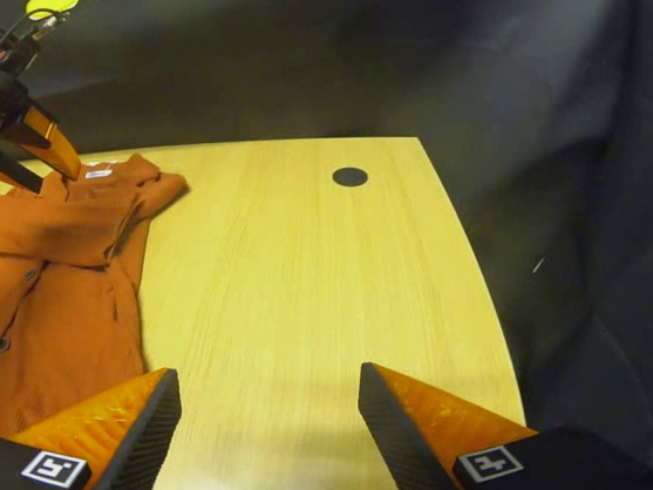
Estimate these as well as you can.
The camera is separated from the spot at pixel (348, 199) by 541 millimeters.
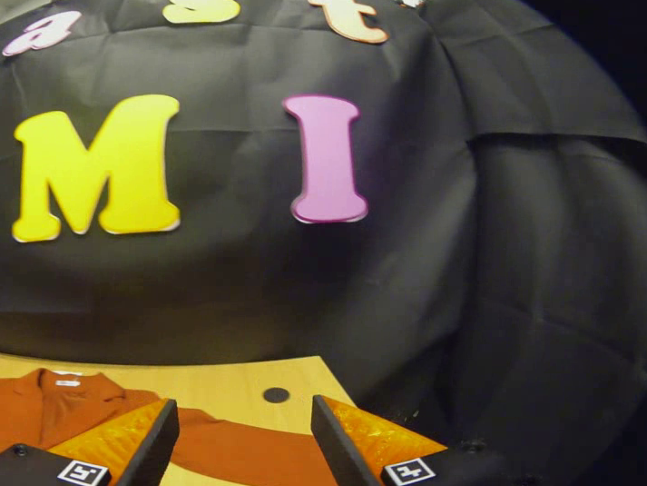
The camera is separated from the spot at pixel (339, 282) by 612 millimeters.
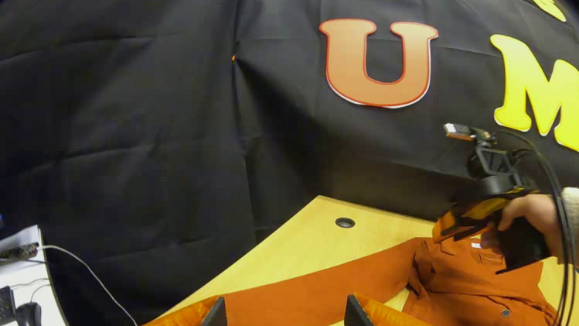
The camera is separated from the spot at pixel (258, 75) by 709 millimeters.
